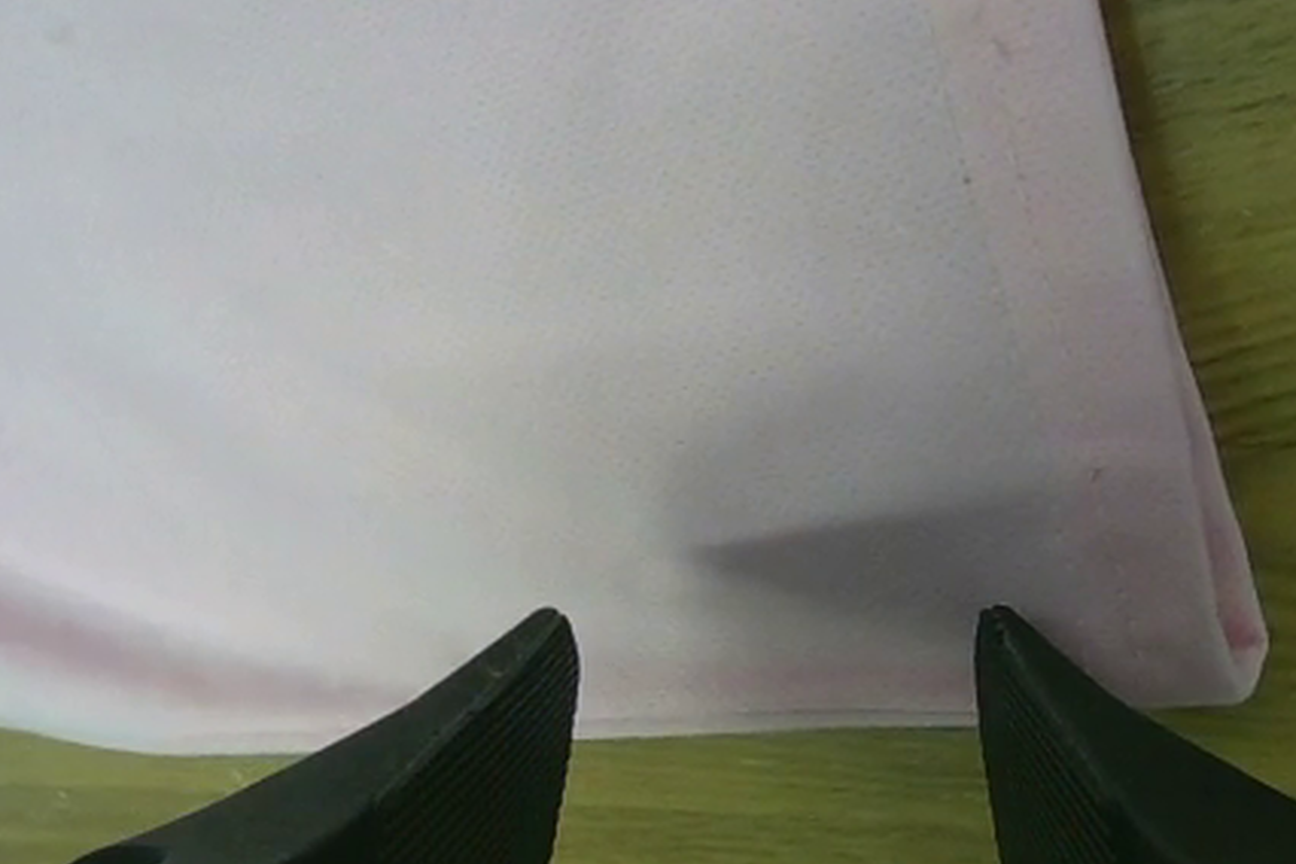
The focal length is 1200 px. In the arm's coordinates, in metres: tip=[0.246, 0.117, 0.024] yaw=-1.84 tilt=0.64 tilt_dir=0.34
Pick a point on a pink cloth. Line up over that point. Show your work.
Pink cloth: at (433, 190)
Spot straight below the gripper: (806, 596)
Offset right in the image ~ -0.051 m
Offset up in the image ~ 0.051 m
Image right, in the arm's axes = (cos(yaw), sin(yaw)) = (cos(-1.84), sin(-1.84)) = (-0.266, -0.964)
Image up, in the arm's axes = (-sin(yaw), cos(yaw)) = (0.964, -0.266)
Move = offset right * image right + offset up * image up = -0.051 * (-0.266, -0.964) + 0.051 * (0.964, -0.266) = (0.063, 0.036) m
Goal = tip + move = (0.246, 0.117) + (0.063, 0.036) = (0.309, 0.153) m
Length of the move = sqrt(0.063**2 + 0.036**2) = 0.073 m
Lined up to begin with (within 0.02 m)? 0.073 >= 0.02, so no
